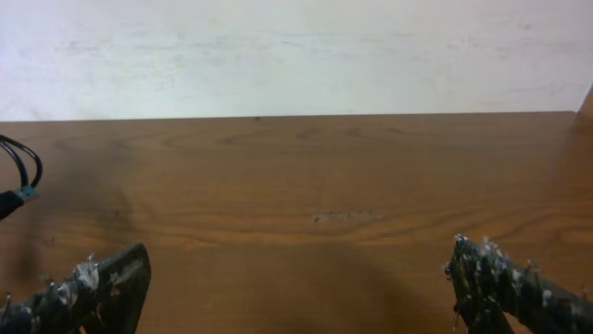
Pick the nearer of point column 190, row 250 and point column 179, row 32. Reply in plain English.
Should be point column 190, row 250.

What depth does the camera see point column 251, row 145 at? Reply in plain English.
I'd say 51.7 cm.

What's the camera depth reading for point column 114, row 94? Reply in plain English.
I'd say 59.8 cm.

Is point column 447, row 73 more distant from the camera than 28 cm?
Yes.

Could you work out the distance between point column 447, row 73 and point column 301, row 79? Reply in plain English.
About 28.0 cm, straight-line.

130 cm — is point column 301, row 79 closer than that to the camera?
Yes.

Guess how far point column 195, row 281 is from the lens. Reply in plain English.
28.8 cm from the camera.

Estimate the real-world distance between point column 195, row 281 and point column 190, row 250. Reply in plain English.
About 4.4 cm.

